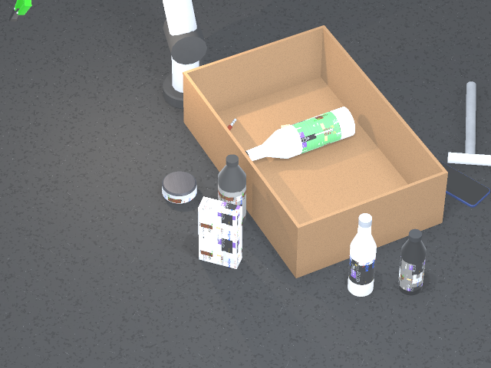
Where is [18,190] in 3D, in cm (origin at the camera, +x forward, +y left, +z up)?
(461.9, 55.6, -1.6)

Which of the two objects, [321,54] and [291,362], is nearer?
[291,362]

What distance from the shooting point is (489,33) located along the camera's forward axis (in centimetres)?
505.0

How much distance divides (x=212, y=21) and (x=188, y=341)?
1.128m

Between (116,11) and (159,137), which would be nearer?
(159,137)

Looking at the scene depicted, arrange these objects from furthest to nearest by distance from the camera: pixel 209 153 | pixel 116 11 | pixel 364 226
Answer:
1. pixel 116 11
2. pixel 209 153
3. pixel 364 226

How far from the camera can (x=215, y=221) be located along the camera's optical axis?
4.346m

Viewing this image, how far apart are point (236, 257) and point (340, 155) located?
0.464 m

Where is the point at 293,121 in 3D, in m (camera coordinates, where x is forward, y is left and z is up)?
(4.796, -0.122, 0.159)

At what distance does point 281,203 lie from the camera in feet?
14.284

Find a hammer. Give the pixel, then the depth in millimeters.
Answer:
(469, 134), 4733 millimeters

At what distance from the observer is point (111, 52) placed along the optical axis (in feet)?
16.356

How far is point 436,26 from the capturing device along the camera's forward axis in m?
5.069

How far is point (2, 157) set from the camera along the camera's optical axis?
4.700 metres

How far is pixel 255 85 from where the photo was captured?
189.77 inches

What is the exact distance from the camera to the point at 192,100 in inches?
184.23

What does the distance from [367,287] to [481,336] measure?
0.284 metres

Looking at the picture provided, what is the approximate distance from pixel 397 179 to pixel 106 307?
81.1cm
